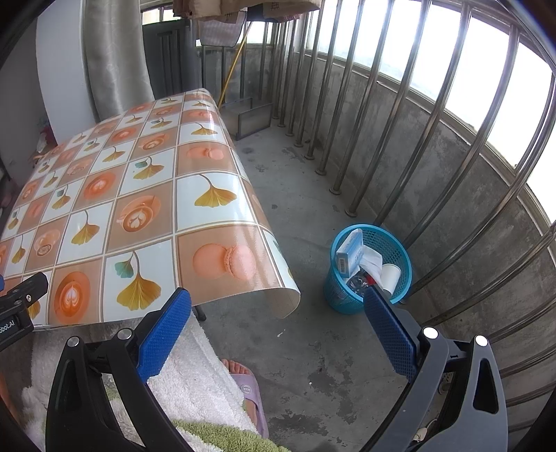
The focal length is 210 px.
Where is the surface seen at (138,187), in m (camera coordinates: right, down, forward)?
(-0.198, -0.061, 0.257)

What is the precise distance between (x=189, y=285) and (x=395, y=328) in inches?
6.50

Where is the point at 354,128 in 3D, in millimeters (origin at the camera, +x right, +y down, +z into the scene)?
(316, -413, 754)

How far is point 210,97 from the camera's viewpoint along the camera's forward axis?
58.0 centimetres

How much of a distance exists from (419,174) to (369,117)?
13.99 inches

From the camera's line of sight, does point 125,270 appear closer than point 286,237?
Yes

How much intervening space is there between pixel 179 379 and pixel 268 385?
0.432m

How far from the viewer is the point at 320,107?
944mm

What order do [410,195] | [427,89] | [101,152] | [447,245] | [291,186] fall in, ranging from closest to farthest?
1. [101,152]
2. [427,89]
3. [447,245]
4. [410,195]
5. [291,186]

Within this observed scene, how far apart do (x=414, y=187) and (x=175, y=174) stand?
0.808 m

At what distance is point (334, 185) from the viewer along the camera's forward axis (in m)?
1.012

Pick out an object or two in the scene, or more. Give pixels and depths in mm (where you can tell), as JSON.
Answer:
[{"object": "metal railing", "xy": [434, 122], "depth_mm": 429}, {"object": "lilac slipper", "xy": [252, 393], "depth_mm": 426}, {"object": "concrete floor", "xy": [313, 348], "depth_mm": 583}, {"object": "clear crinkled wrapper", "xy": [358, 284]}]

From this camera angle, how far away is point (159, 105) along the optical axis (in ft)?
1.590

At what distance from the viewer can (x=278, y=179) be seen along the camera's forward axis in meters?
1.048

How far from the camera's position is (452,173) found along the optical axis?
515 millimetres

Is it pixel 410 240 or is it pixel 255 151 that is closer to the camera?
pixel 410 240

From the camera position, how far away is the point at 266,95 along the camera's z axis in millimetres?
1505

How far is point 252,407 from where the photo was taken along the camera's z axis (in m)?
0.388
